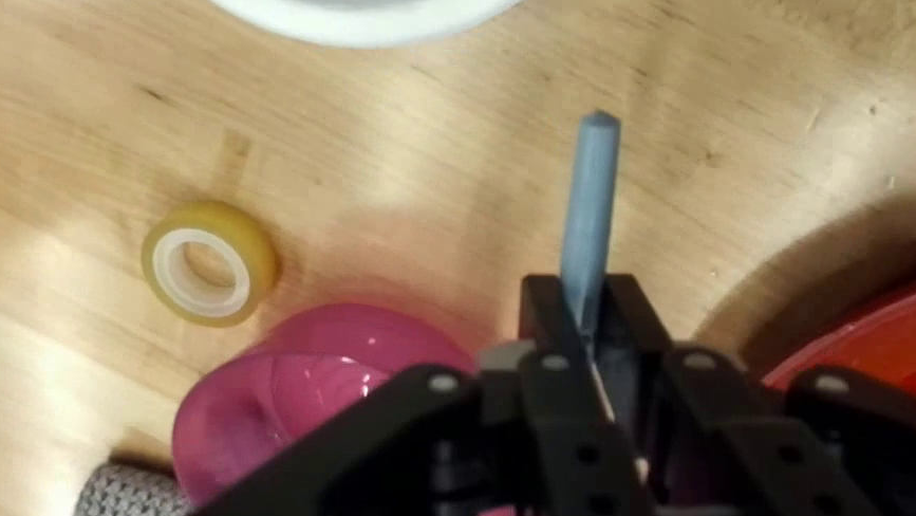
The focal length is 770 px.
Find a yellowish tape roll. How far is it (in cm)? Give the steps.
Location: (247, 246)
Edge pixels: (161, 219), (258, 304)
Size in pixels = √((258 - 161)² + (304 - 219)²) = 129 px
True size ≈ 4.4 cm
Distance from the camera = focal length × true size / size in pixels = 770 × 4.4 / 129 = 26.3 cm
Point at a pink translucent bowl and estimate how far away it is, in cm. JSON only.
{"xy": [370, 330], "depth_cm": 25.6}
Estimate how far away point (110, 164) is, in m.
0.273
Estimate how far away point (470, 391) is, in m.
0.117
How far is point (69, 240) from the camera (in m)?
0.294
